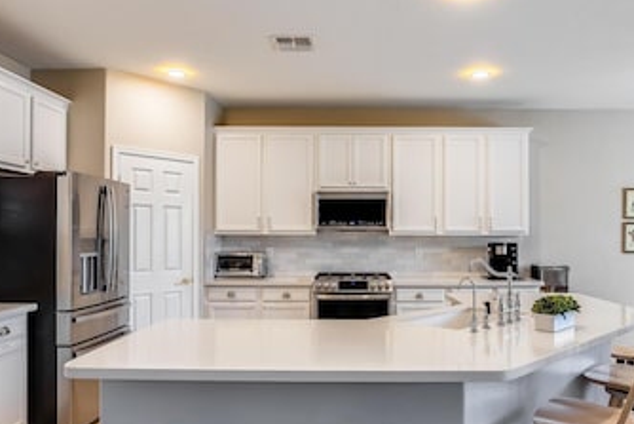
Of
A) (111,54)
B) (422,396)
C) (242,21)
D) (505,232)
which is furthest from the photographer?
(505,232)

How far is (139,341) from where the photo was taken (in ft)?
7.24

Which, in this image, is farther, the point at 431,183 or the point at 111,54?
the point at 431,183

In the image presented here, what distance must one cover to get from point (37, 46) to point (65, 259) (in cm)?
154

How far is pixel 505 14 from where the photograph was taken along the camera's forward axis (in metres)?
3.17

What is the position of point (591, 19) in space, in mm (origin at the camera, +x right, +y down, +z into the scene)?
(1627, -1129, 3218)

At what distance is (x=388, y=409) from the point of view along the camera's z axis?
1.94 m

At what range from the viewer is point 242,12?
3.27 metres

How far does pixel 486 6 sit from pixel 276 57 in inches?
62.7

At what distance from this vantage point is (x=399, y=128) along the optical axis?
5282mm

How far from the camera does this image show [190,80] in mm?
4720

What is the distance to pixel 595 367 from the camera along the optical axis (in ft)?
9.00

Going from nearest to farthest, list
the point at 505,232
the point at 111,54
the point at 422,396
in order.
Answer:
the point at 422,396
the point at 111,54
the point at 505,232

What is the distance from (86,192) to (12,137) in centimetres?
62

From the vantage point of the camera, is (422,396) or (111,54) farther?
(111,54)

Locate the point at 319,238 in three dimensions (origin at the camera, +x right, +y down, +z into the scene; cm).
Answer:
(4, 27, 555)

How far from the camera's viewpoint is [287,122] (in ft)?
18.6

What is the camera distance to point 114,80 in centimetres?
451

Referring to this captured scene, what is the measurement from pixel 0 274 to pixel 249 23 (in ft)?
7.11

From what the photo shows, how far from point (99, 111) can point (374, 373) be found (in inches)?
140

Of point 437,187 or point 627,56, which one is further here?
point 437,187

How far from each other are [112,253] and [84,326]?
548 mm

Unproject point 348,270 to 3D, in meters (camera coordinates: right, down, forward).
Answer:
(0.33, 0.59, 5.50)
